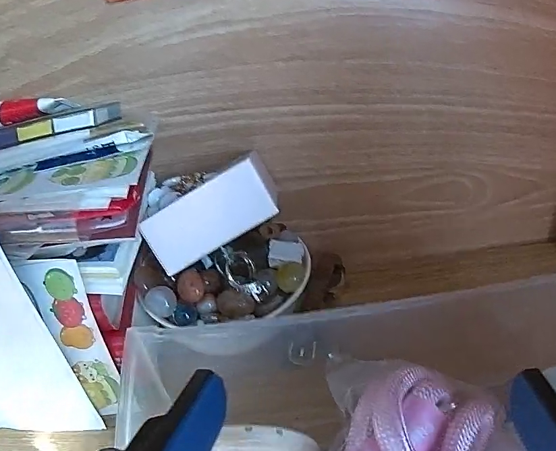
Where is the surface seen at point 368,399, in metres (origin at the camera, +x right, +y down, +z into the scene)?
(0.033, 0.066, 0.145)

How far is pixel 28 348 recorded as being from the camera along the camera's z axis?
6.96 inches

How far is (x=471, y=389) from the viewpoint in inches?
6.22

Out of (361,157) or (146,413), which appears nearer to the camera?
(146,413)

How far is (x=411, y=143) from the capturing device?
28.5cm

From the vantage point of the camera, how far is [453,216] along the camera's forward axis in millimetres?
321

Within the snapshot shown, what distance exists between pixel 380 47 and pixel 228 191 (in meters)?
0.14

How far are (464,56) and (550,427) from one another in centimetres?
25.3

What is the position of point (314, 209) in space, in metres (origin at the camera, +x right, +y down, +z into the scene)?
(0.027, -0.011, 0.304)

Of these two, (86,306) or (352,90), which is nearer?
(86,306)

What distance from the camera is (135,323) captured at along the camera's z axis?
8.49 inches

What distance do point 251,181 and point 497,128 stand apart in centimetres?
20.0

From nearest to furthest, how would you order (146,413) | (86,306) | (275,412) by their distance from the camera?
(146,413) → (86,306) → (275,412)

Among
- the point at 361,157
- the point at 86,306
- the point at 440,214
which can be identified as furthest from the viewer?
the point at 440,214

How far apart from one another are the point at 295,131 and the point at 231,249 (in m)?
0.09

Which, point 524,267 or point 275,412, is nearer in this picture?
point 275,412

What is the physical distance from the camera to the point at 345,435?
0.464ft

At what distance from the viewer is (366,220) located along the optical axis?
313 mm

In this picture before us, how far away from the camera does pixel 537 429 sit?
0.255 feet

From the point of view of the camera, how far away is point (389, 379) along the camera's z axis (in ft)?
0.50

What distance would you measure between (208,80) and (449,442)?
237 millimetres

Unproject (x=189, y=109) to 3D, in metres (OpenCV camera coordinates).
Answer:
(-0.059, -0.074, 0.258)

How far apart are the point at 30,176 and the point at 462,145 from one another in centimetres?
28.4
